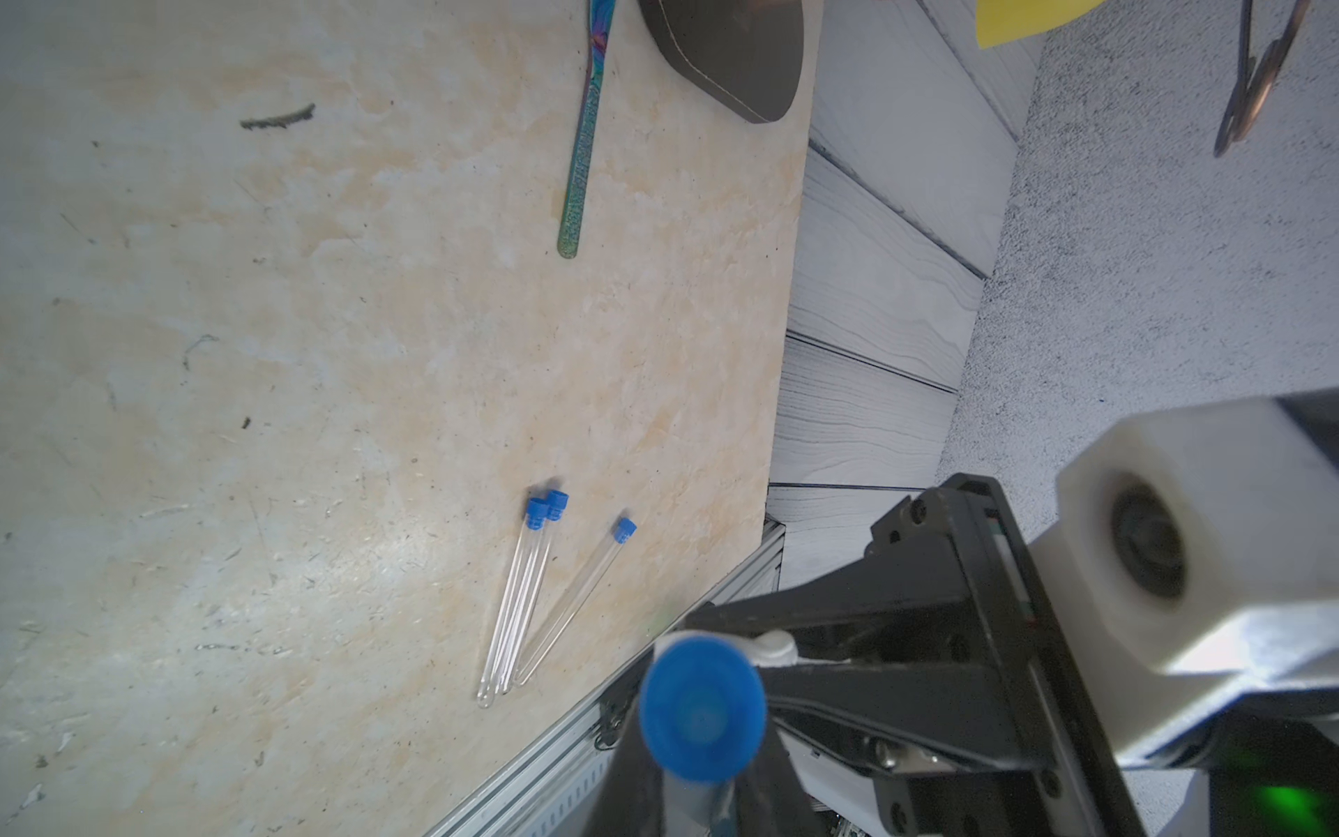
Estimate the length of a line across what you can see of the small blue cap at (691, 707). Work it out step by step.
Physical span ≈ 2.0 cm
Opposite edges: (639, 702), (765, 716)
Span in pixels = sqrt((765 - 639)^2 + (716 - 702)^2) = 127 px
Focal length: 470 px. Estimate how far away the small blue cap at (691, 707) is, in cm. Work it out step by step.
Distance from the camera = focal length * physical span / span in pixels = 470 * 2.0 / 127 = 7.4 cm
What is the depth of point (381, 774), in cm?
31.5
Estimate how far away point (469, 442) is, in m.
0.304
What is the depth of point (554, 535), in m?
0.385
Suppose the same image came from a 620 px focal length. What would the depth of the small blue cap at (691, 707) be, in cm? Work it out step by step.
Distance from the camera = focal length * physical span / span in pixels = 620 * 2.0 / 127 = 9.8 cm
